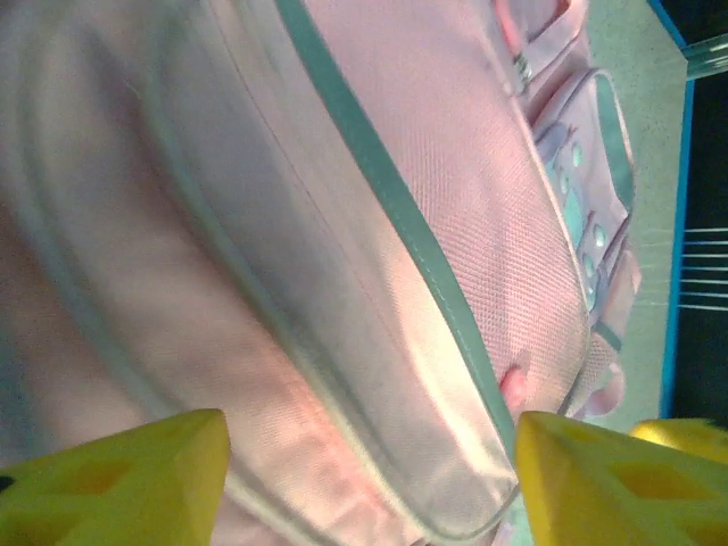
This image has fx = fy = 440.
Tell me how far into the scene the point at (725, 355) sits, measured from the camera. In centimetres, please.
around 59.8 cm

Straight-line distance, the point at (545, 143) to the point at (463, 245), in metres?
around 0.090 m

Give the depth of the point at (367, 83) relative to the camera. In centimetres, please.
around 15.5 cm

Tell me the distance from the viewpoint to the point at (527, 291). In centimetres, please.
around 19.9 cm

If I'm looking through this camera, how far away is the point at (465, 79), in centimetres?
around 18.1 cm

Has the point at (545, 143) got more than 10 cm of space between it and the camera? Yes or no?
yes

